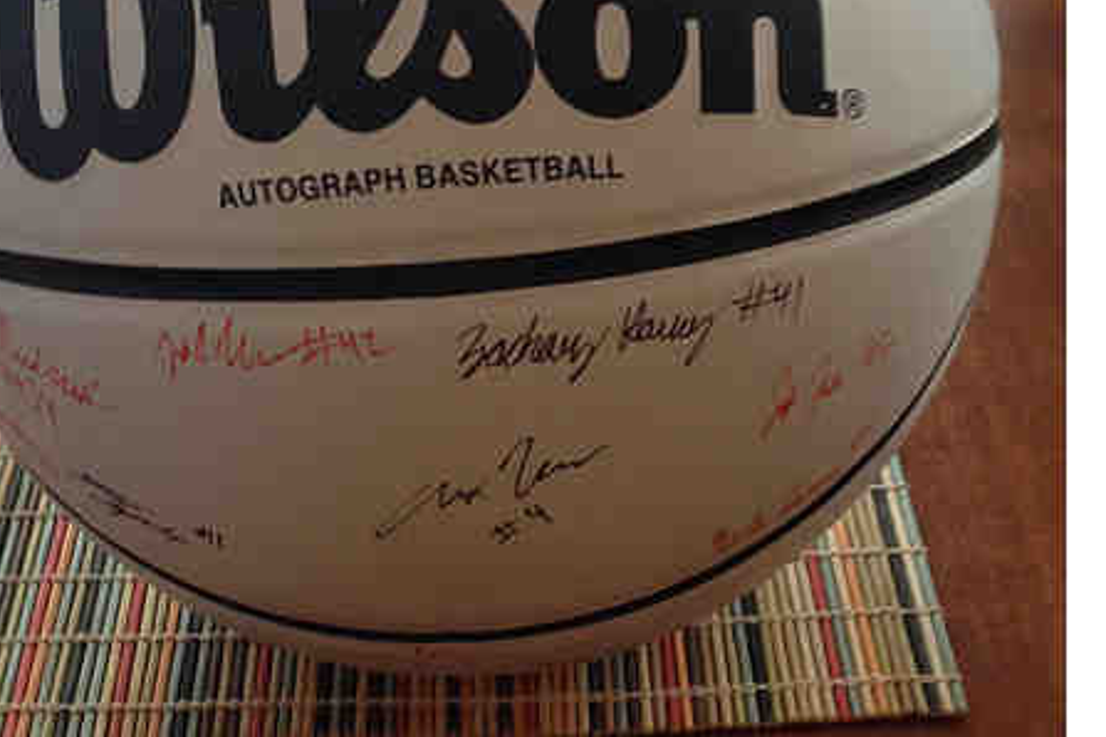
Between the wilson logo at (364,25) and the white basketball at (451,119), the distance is 2.7 cm.
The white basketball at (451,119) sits 50.0 cm from the camera.
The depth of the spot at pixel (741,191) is 51.4 cm.
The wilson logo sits 50.2 cm from the camera.
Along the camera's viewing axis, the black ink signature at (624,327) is 50.9 cm out.
